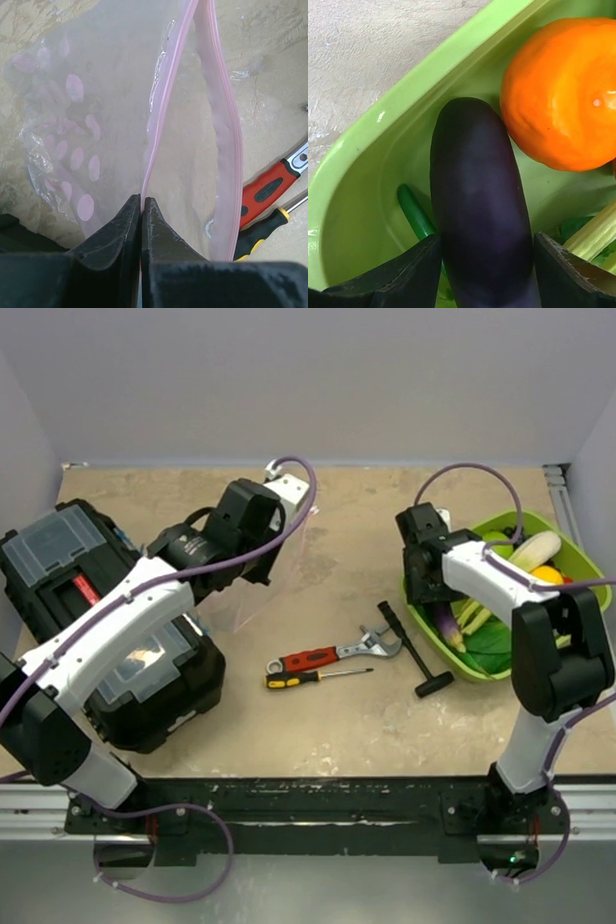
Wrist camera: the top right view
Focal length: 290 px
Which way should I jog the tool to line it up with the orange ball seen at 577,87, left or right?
right
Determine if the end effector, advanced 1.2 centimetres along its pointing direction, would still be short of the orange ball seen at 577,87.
Yep.
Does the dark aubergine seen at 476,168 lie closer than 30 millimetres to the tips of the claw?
Nope.
